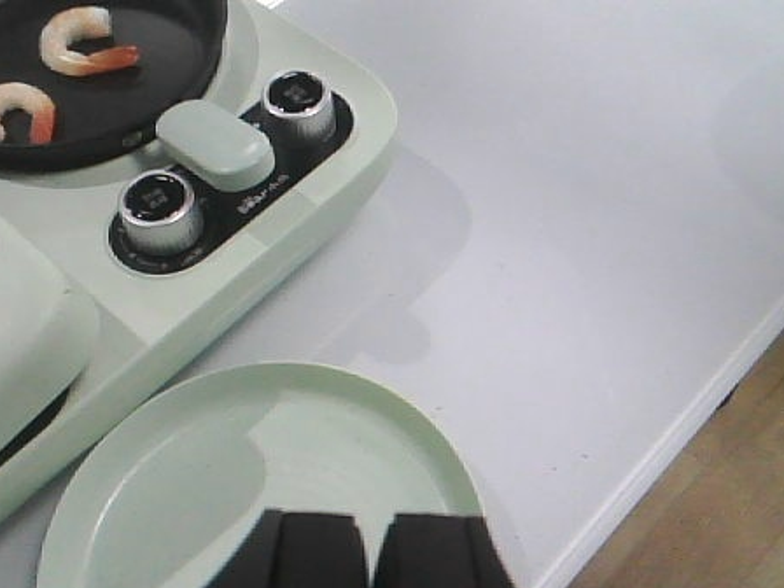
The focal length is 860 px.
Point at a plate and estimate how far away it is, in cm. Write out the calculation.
Position in the image: (240, 441)
Edges: (38, 574), (421, 414)
Span in the image = sqrt((421 - 38)^2 + (574 - 414)^2) = 415 px
Physical span: about 17.2 cm
Depth = focal length * physical span / span in the image = 860 * 17.2 / 415 = 35.6 cm
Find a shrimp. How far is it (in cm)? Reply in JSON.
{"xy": [69, 34], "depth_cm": 45.0}
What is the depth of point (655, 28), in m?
0.520
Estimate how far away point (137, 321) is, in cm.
36.1
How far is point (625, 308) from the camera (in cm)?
42.6
